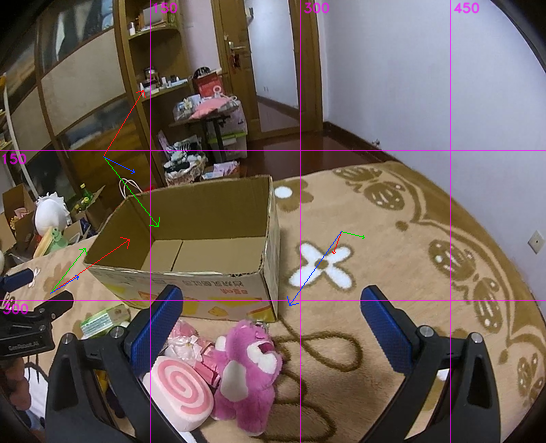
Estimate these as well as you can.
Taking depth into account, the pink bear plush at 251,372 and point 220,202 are 21.6 cm apart.
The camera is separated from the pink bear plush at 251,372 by 15.4 cm.
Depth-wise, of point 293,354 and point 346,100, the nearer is point 293,354.
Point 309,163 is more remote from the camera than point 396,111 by 43.1 cm.
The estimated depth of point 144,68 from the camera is 88.8 cm.
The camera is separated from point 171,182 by 115.3 cm.
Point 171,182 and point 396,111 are 152.1 cm apart.
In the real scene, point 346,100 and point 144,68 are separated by 161.0 cm, point to point.
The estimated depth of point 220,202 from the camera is 28.6 cm.
